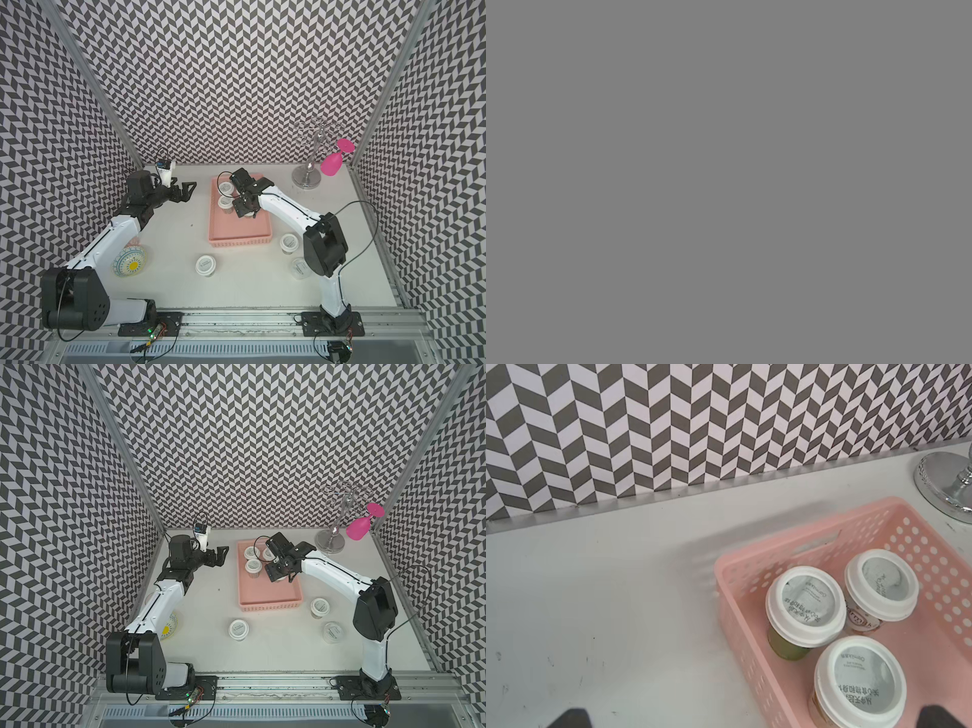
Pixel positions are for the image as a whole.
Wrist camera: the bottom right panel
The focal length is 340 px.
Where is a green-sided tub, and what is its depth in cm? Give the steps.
Location: (787, 645)
Endpoints: (767, 614), (845, 610)
Apparent span = √((845 - 767)² + (614 - 610)²) = 78 px
True span ≈ 7.1 cm
Depth = focal length × true span / apparent span = 340 × 7.1 / 78 = 30.9 cm
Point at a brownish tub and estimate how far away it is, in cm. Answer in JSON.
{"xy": [859, 686], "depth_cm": 27.3}
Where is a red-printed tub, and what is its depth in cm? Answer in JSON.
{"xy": [881, 585], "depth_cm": 34.3}
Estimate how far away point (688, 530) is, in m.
0.447
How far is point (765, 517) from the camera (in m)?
0.485
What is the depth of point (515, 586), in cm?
36.2
